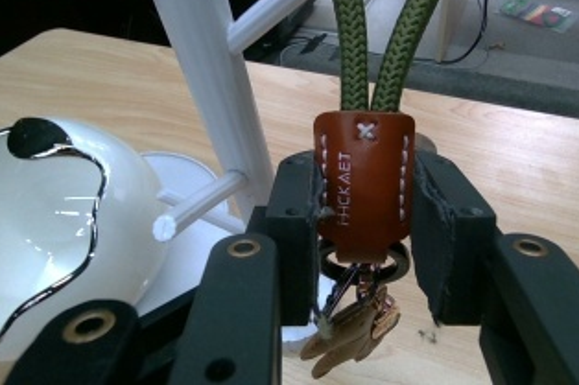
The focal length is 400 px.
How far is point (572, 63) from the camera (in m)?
1.424
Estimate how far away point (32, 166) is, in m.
0.254
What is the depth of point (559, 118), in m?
0.352
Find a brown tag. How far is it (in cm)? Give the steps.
Position in the image: (362, 139)
Opposite edges: (364, 111), (364, 262)
Apparent size = 262 - 111 = 151 px
Actual size ≈ 3.3 cm
Depth = focal length × actual size / apparent size = 400 × 3.3 / 151 = 8.7 cm
